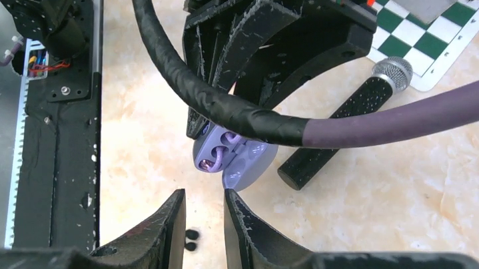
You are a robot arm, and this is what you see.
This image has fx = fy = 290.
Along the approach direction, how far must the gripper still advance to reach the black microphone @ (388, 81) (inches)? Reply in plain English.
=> Along the tool axis, the black microphone @ (388, 81) sits beyond the tool tip by 9.3 inches.
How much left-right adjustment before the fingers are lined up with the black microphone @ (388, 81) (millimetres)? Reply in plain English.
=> The arm's lateral step to align the jaws with the black microphone @ (388, 81) is 236 millimetres to the right.
